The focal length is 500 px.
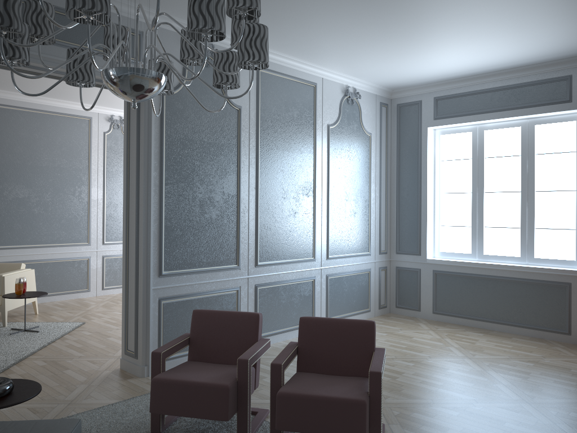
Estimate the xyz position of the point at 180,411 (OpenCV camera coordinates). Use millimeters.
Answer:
(-563, 1063, 2605)

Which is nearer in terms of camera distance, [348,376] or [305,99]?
[348,376]

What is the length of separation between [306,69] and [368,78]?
868mm

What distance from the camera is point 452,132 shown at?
5.84 m

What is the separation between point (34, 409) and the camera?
10.3 feet

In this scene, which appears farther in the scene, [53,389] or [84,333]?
[84,333]

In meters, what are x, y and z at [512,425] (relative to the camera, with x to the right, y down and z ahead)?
(1.32, 1.29, 2.95)

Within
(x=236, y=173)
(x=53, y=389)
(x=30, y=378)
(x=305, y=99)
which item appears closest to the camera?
(x=53, y=389)

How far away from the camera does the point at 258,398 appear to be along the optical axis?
334 cm

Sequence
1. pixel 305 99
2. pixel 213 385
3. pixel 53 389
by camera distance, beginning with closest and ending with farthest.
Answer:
pixel 213 385 < pixel 53 389 < pixel 305 99

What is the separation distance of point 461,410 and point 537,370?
121 cm

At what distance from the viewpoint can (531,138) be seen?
17.2ft

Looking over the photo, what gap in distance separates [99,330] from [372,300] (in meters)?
3.06

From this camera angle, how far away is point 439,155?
19.5 ft

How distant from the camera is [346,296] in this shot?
5566 mm

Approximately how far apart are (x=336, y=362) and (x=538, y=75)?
12.6 ft

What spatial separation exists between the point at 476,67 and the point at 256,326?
12.1ft

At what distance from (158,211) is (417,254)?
11.0 ft

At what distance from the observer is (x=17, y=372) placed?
3.85 metres

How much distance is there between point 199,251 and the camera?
411 cm

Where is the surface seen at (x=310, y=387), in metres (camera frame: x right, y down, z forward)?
(0.11, 0.91, 2.54)

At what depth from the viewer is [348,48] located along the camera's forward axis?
455 cm

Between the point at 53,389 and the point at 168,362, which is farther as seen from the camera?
the point at 168,362
